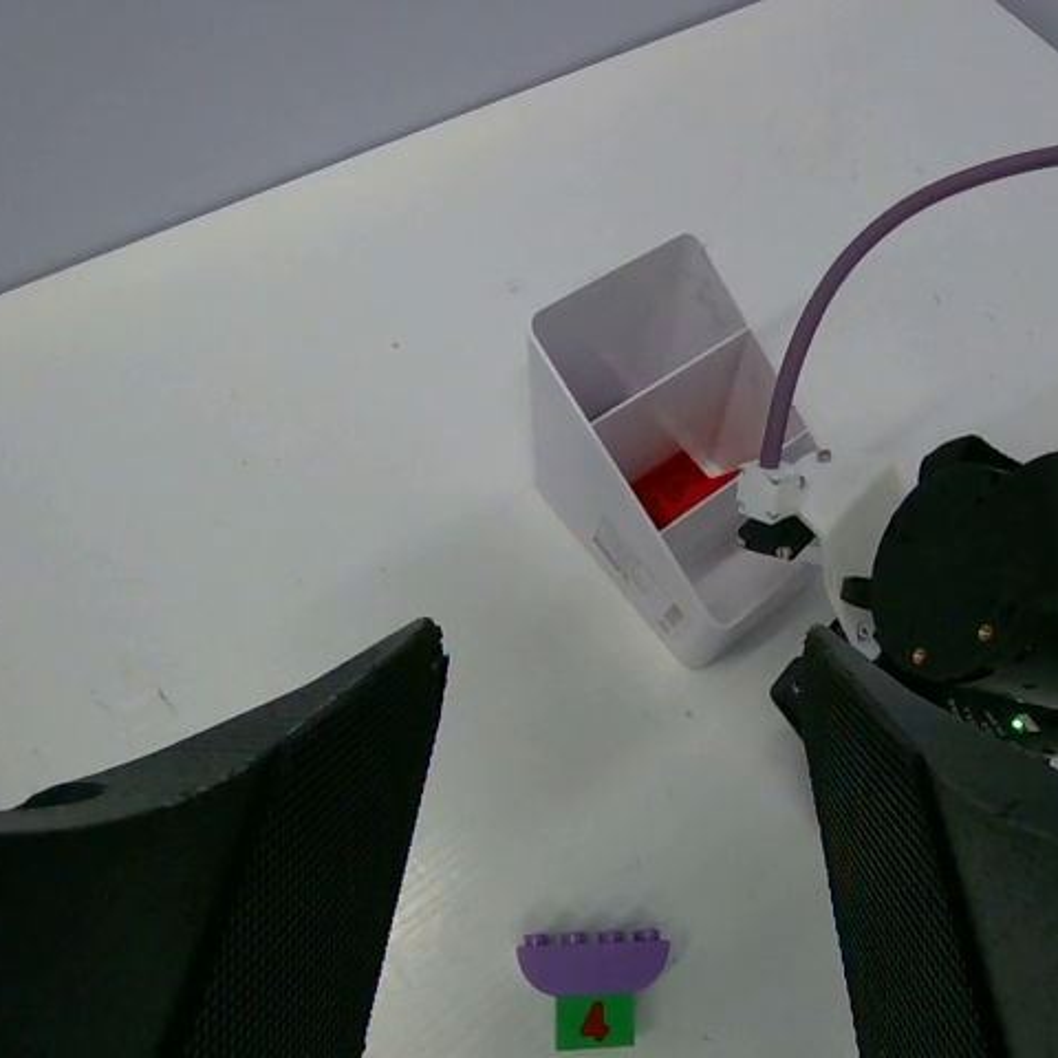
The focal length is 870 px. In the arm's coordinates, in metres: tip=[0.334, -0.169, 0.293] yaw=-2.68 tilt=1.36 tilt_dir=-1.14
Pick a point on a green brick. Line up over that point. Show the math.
Green brick: at (589, 1019)
Spot straight below the gripper: (567, 852)
Error right in the image ≈ 0.011 m
Error up in the image ≈ -0.067 m
Image right, in the arm's axes = (cos(yaw), sin(yaw)) = (cos(-2.68), sin(-2.68)) = (-0.895, -0.445)
Image up, in the arm's axes = (-sin(yaw), cos(yaw)) = (0.445, -0.895)
Move = error right × image right + error up × image up = 0.011 × (-0.895, -0.445) + (-0.067) × (0.445, -0.895) = (-0.040, 0.055) m
New position = tip + move = (0.334, -0.169) + (-0.040, 0.055) = (0.294, -0.114) m
Distance to move = √((-0.040)² + 0.055²) = 0.068 m
Lined up before moving (within 0.02 m)? 0.068 ≥ 0.02, so no
